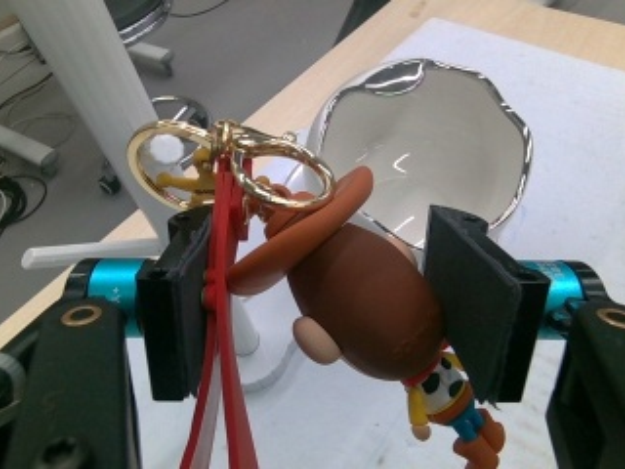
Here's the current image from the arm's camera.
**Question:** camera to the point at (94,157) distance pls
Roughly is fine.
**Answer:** Its depth is about 1335 mm.

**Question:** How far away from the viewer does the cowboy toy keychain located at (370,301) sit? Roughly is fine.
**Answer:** 89 mm or so.

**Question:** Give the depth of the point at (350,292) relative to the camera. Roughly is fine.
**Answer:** 90 mm, roughly.

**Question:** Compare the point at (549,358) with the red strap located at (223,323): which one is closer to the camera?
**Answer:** The red strap located at (223,323).

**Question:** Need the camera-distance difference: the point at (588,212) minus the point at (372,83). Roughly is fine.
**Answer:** Around 79 mm deeper.

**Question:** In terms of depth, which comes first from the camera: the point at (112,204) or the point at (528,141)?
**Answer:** Pretty sure it's the point at (528,141).

